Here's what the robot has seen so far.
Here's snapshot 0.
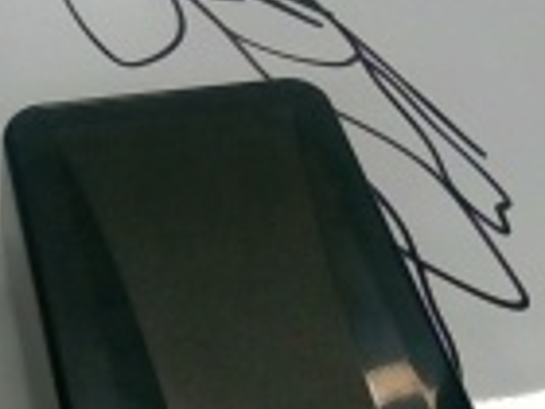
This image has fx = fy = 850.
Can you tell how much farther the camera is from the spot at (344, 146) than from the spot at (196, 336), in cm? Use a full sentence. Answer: Along the depth axis, the spot at (344, 146) lies beyond the spot at (196, 336) by 2.3 centimetres.
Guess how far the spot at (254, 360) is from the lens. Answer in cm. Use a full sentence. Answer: The estimated depth of the spot at (254, 360) from the camera is 10.1 centimetres.
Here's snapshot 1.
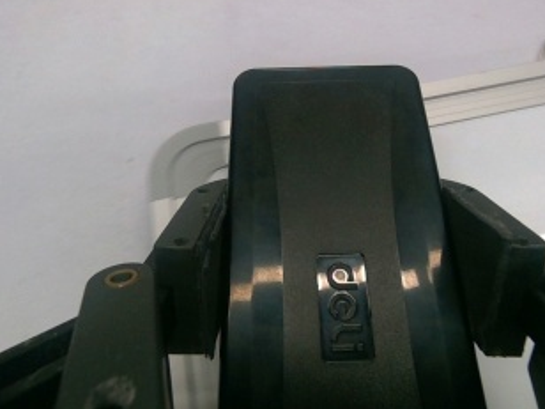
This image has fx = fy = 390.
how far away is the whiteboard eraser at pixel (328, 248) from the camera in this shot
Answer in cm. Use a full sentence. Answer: Relative to the camera, the whiteboard eraser at pixel (328, 248) sits at a depth of 8.0 centimetres.
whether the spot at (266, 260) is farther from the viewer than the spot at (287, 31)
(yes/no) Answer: No
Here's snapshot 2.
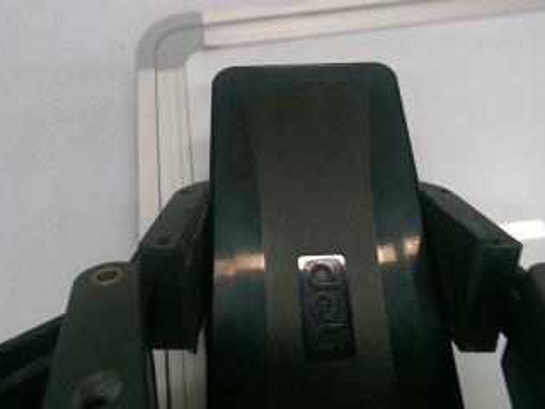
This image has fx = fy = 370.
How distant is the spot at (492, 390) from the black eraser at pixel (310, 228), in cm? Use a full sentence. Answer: The distance separating the black eraser at pixel (310, 228) and the spot at (492, 390) is roughly 6.1 centimetres.
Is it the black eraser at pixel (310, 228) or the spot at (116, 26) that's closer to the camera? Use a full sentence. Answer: Of the spot at (116, 26) and the black eraser at pixel (310, 228), the one nearer the lens is the black eraser at pixel (310, 228).
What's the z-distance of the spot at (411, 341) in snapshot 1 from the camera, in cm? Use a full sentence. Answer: The spot at (411, 341) in snapshot 1 is at a depth of 7.1 centimetres.
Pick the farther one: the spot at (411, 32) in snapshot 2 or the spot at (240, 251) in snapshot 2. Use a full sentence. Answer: Depth comparison of the spot at (411, 32) in snapshot 2 and the spot at (240, 251) in snapshot 2: the farther is the spot at (411, 32) in snapshot 2.
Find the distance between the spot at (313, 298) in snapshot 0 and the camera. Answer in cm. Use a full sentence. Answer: In camera coordinates, the spot at (313, 298) in snapshot 0 has a depth of 10.8 centimetres.
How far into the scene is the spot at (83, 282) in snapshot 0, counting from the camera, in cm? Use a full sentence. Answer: From where the picture was taken, the spot at (83, 282) in snapshot 0 is about 10.2 centimetres away.
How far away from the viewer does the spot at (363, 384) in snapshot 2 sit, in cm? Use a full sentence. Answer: From the lens, the spot at (363, 384) in snapshot 2 is about 6.8 centimetres away.
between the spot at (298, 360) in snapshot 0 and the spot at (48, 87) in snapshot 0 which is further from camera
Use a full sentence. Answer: From the camera's viewpoint, the farther of the spot at (298, 360) in snapshot 0 and the spot at (48, 87) in snapshot 0 is the spot at (48, 87) in snapshot 0.
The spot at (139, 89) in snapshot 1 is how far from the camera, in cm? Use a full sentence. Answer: From the lens, the spot at (139, 89) in snapshot 1 is about 15.6 centimetres away.
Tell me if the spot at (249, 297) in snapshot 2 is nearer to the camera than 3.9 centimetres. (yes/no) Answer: No
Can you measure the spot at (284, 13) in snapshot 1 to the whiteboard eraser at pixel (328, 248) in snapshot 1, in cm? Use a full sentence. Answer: Going straight from the spot at (284, 13) in snapshot 1 to the whiteboard eraser at pixel (328, 248) in snapshot 1 covers 13.1 centimetres.
